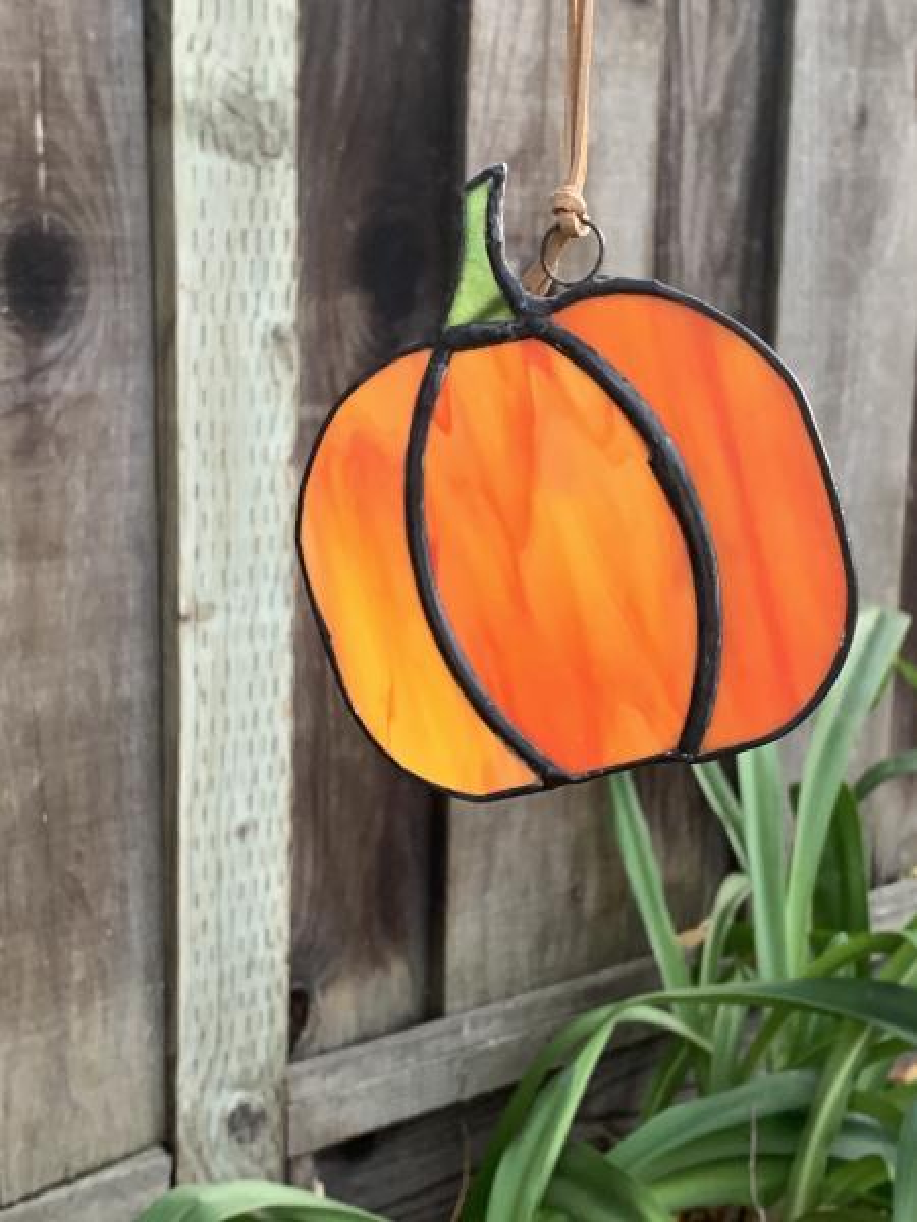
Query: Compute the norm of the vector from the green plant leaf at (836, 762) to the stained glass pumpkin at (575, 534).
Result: 0.368 m
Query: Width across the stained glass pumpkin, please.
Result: 0.133 m
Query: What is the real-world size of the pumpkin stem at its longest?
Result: 0.039 m
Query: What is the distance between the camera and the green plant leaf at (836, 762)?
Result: 0.958 m
